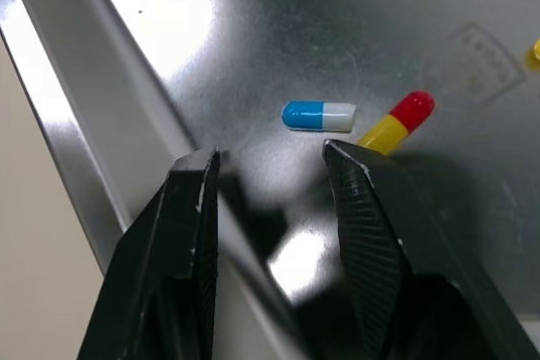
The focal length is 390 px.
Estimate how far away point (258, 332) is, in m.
0.092
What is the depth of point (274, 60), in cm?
11.5
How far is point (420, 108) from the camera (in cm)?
10.1
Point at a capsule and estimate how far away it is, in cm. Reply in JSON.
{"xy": [301, 115], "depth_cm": 10.7}
